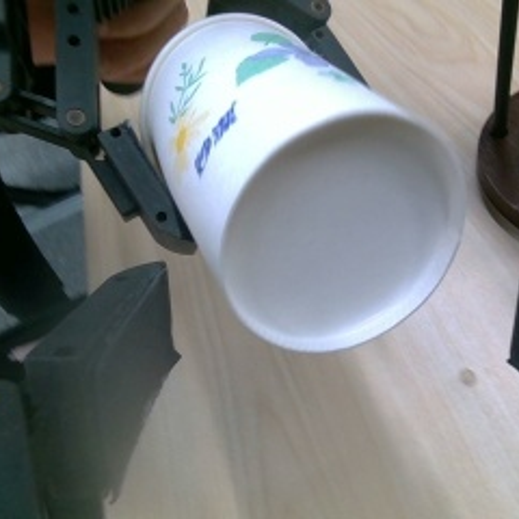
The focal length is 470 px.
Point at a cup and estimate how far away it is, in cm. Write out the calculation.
Location: (314, 176)
Edges: (221, 285), (355, 83)
Span in pixels = sqrt((355 - 221)^2 + (285 - 83)^2) = 242 px
Actual span ≈ 4.6 cm
Distance = focal length * actual span / span in pixels = 470 * 4.6 / 242 = 8.9 cm
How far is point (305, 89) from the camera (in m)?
0.087
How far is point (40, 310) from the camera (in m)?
0.497
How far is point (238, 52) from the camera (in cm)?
11.0
